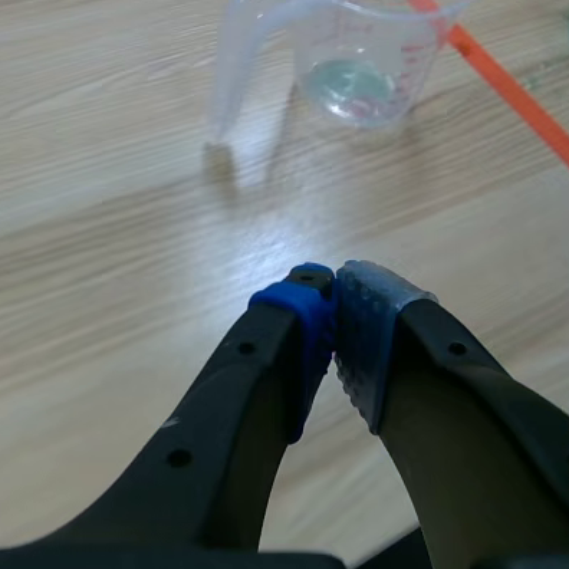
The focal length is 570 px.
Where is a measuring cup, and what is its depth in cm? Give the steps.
Location: (364, 46)
Edges: (223, 22), (451, 22)
Size in the image = 451 - 223 = 228 px
True size: about 11.0 cm
Depth = focal length * true size / size in the image = 570 * 11.0 / 228 = 27.5 cm
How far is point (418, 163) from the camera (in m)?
0.330
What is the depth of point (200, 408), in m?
0.074
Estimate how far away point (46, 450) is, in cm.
22.8
